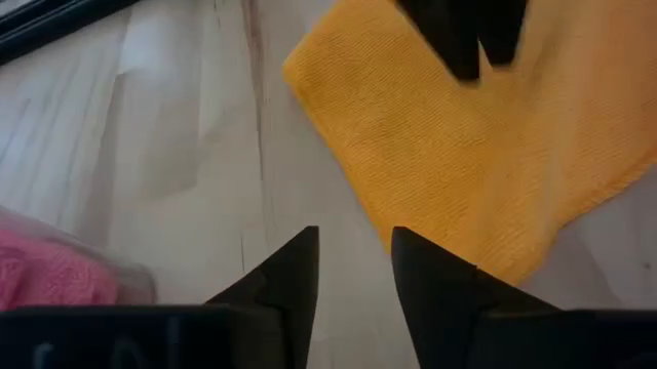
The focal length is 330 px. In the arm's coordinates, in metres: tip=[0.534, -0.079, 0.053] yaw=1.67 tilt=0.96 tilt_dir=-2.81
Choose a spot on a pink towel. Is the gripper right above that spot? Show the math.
Pink towel: pixel (48, 276)
Spot straight below the gripper: (389, 286)
Offset right in the picture ~ -0.140 m
Offset up in the picture ~ 0.002 m
Picture right, in the arm's axes = (cos(yaw), sin(yaw)) = (cos(1.67), sin(1.67)) = (-0.099, 0.995)
Picture up, in the arm's axes = (-sin(yaw), cos(yaw)) = (-0.995, -0.099)
Move = offset right * picture right + offset up * picture up = -0.140 * (-0.099, 0.995) + 0.002 * (-0.995, -0.099) = (0.012, -0.139) m
Target = tip + move = (0.534, -0.079) + (0.012, -0.139) = (0.546, -0.218) m
Length of the move = sqrt(0.012**2 + (-0.139)**2) = 0.140 m
Lined up (within 0.02 m)? 0.140 >= 0.02, so no
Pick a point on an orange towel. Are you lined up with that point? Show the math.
Orange towel: pixel (482, 162)
Spot straight below the gripper: (389, 286)
Offset right in the picture ~ 0.053 m
Offset up in the picture ~ 0.053 m
Picture right, in the arm's axes = (cos(yaw), sin(yaw)) = (cos(1.67), sin(1.67)) = (-0.099, 0.995)
Picture up, in the arm's axes = (-sin(yaw), cos(yaw)) = (-0.995, -0.099)
Move = offset right * picture right + offset up * picture up = 0.053 * (-0.099, 0.995) + 0.053 * (-0.995, -0.099) = (-0.058, 0.047) m
Target = tip + move = (0.534, -0.079) + (-0.058, 0.047) = (0.476, -0.032) m
Length of the move = sqrt((-0.058)**2 + 0.047**2) = 0.075 m
Lined up (within 0.02 m)? 0.075 >= 0.02, so no
